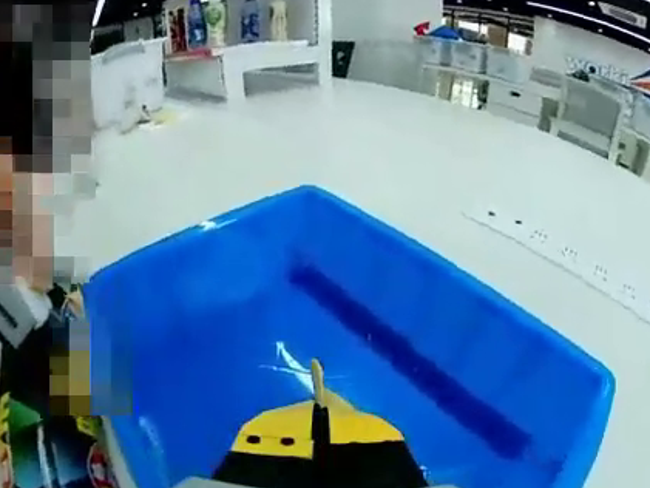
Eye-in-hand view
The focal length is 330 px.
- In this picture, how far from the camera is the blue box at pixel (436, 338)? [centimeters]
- 17.4cm.
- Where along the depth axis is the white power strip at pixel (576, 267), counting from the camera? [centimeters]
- 26.3cm.
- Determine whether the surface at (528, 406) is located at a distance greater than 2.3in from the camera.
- Yes.
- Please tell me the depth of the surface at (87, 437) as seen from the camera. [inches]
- 5.3in.
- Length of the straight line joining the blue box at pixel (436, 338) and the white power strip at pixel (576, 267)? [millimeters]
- 218mm.
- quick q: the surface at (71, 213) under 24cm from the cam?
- No.
